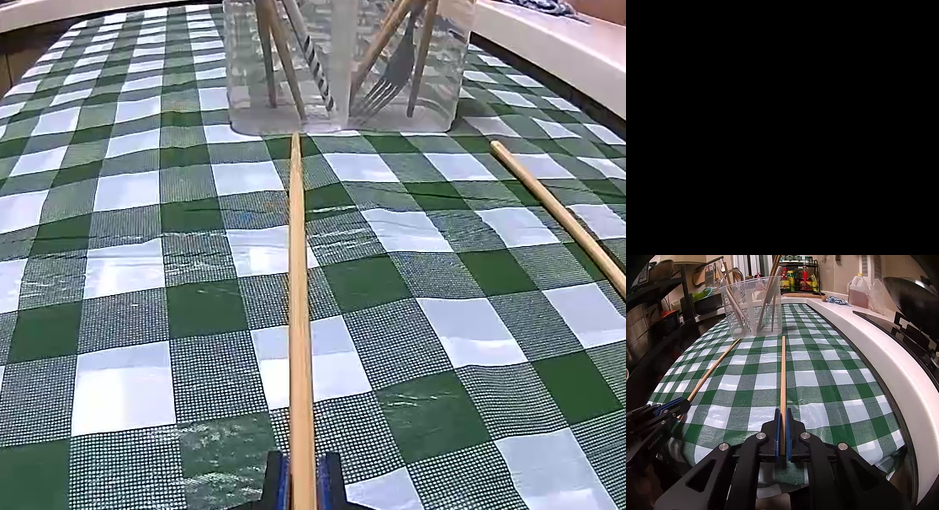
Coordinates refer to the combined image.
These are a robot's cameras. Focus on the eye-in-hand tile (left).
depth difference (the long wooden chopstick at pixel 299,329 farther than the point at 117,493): 5 cm
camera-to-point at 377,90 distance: 29 cm
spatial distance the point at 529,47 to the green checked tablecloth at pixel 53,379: 48 cm
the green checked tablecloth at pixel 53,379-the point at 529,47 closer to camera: The green checked tablecloth at pixel 53,379
